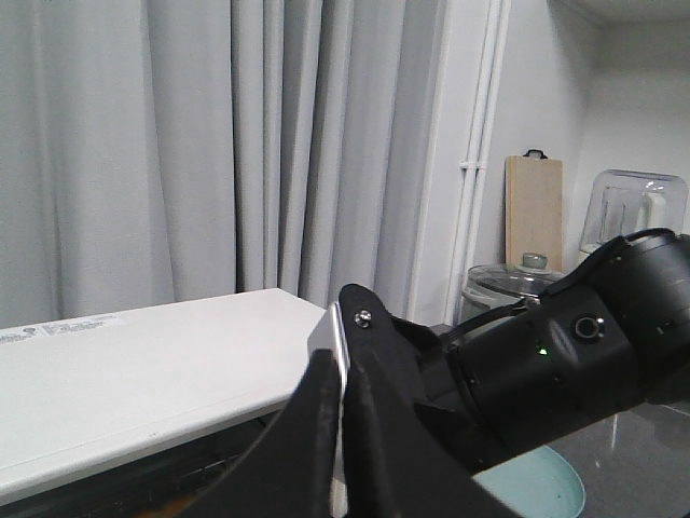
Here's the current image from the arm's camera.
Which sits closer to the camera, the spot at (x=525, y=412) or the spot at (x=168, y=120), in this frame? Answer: the spot at (x=525, y=412)
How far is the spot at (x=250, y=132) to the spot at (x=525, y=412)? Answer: about 0.488 metres
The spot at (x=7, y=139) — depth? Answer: about 0.508 metres
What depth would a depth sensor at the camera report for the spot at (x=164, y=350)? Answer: about 0.420 metres
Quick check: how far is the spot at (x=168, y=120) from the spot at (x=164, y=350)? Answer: about 0.268 metres
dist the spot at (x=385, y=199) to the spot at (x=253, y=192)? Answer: about 0.288 metres
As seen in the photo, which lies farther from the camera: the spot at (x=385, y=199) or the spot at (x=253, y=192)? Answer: the spot at (x=385, y=199)
